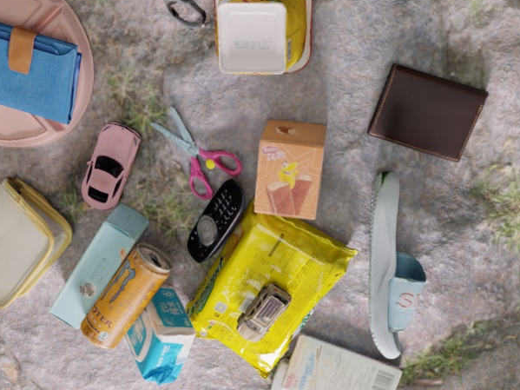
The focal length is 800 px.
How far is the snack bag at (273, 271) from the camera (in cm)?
108.9
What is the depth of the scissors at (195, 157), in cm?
104.3
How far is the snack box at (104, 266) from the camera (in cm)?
109.8
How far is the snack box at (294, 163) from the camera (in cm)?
99.0
